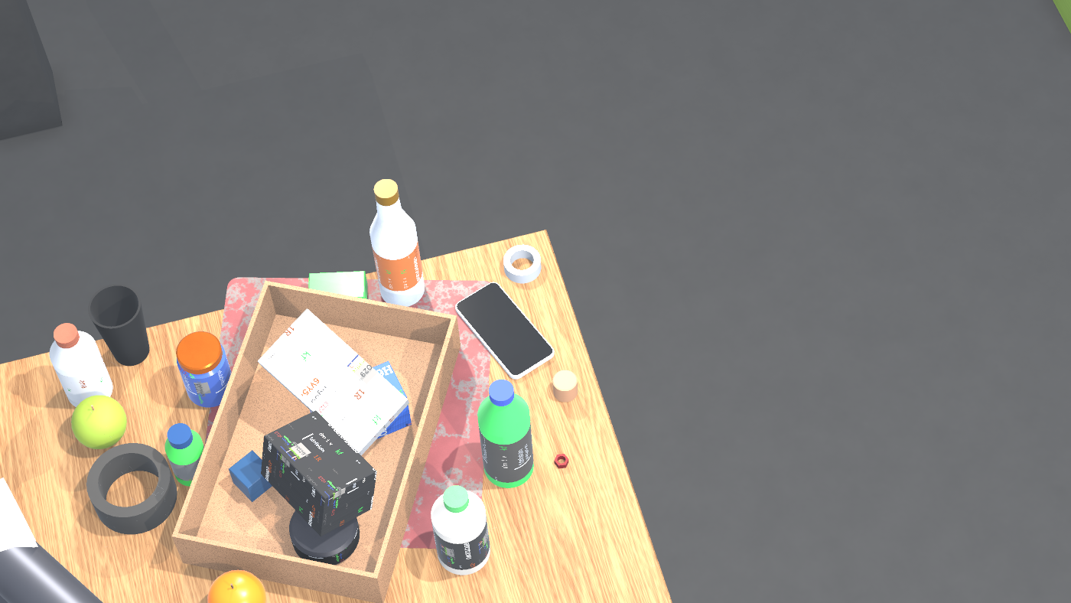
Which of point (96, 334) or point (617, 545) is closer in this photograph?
point (617, 545)

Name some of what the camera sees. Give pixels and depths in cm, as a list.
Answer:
- cylinder (564, 386): 266.1 cm

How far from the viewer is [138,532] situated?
102.38 inches

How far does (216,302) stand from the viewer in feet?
12.093

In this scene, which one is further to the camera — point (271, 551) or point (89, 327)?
point (89, 327)

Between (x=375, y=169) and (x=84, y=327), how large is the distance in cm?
60.4

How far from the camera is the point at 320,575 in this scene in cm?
250.8

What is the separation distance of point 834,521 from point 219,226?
4.052 feet

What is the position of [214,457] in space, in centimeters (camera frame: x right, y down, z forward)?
(-40.5, 19.7, 261.1)

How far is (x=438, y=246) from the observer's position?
3.734 metres

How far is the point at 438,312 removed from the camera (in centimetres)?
267.6

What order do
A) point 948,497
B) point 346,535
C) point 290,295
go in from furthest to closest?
point 948,497 → point 290,295 → point 346,535

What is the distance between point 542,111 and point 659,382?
628 millimetres

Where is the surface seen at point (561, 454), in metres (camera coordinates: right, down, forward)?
(0.034, 0.195, 2.633)

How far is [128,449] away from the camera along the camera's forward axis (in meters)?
2.615

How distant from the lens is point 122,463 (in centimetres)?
262.8

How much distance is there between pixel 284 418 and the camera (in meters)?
2.682

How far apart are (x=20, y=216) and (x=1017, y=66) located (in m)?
1.883
